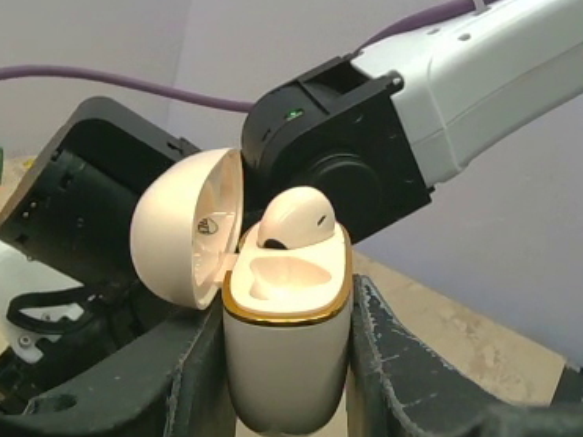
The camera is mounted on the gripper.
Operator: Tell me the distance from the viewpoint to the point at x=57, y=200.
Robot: Its depth is about 23.2cm.
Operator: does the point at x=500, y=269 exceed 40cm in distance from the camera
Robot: Yes
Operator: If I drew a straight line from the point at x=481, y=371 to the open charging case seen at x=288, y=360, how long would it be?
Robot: Estimated: 57.9cm.
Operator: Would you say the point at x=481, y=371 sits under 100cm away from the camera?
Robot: Yes
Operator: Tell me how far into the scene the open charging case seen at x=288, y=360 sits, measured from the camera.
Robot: 10.2cm, roughly.
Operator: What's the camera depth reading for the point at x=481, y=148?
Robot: Roughly 26.1cm.
